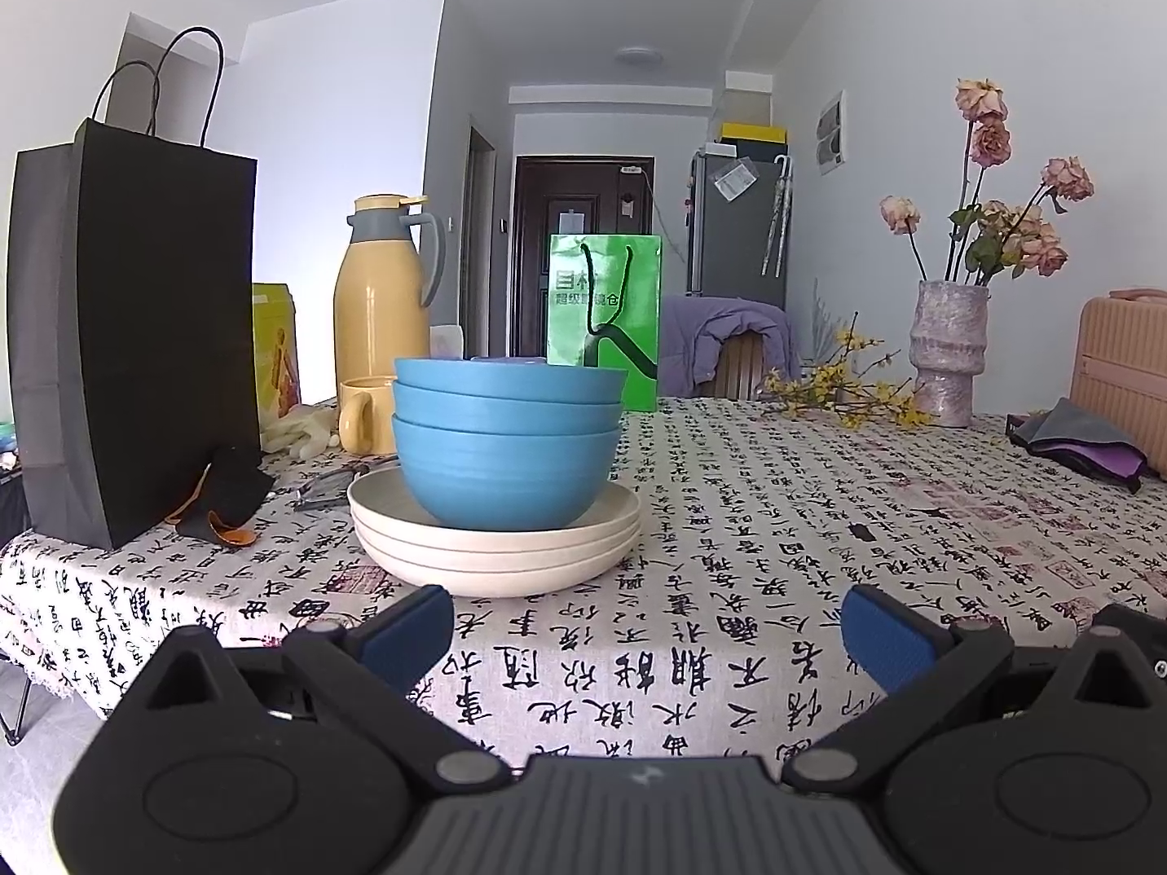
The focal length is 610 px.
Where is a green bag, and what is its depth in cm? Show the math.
Pixel: (604, 281)
Endpoints: (548, 319), (658, 323)
Apparent size = √((658 − 548)² + (323 − 319)²) = 110 px
Physical size ≈ 16.9 cm
Depth = focal length × physical size / apparent size = 610 × 16.9 / 110 = 93.7 cm
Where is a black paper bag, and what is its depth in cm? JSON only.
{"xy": [138, 329], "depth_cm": 35.0}
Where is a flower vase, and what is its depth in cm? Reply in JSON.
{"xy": [948, 336], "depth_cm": 89.9}
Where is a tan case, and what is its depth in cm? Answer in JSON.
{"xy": [1161, 366], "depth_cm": 61.5}
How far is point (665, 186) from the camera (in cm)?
489.1
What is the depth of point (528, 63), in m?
3.839
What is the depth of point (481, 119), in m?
3.712
